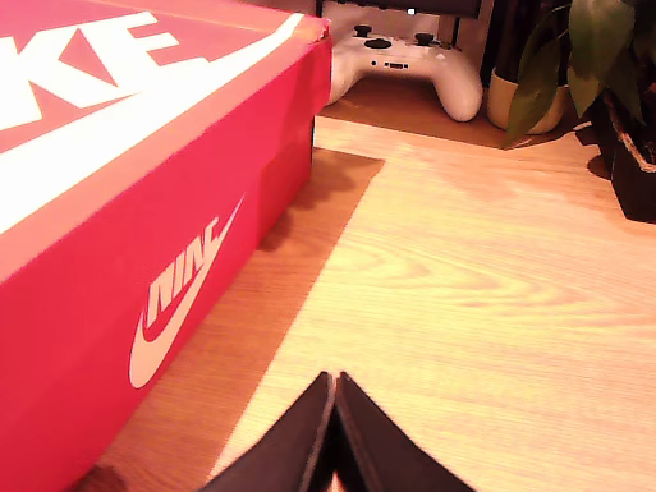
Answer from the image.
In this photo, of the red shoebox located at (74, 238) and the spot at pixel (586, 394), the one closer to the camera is the red shoebox located at (74, 238).
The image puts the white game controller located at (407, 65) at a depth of 21.2 inches.
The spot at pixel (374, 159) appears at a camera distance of 18.2 inches.
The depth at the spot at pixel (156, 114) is 9.7 inches.
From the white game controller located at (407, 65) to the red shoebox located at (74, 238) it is 16.6 inches.
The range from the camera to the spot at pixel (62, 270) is 6.9 inches.
